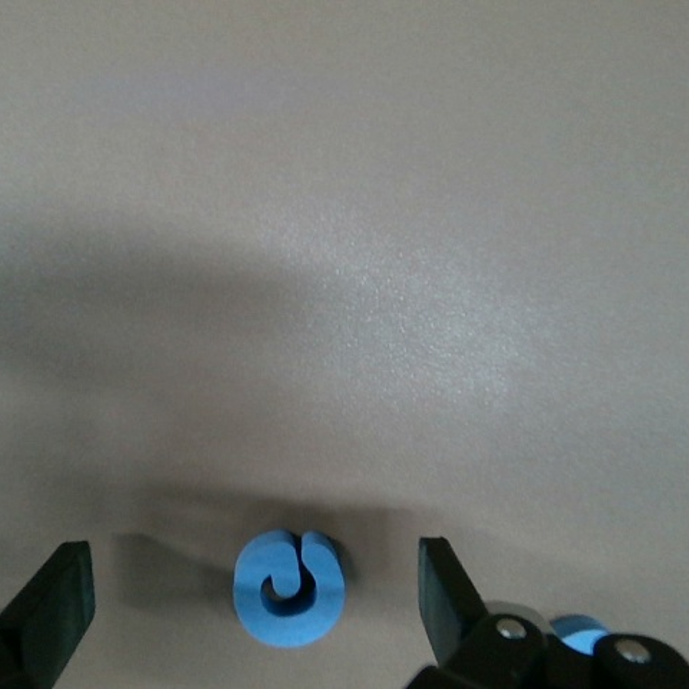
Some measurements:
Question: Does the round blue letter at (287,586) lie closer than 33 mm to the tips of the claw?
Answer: Yes.

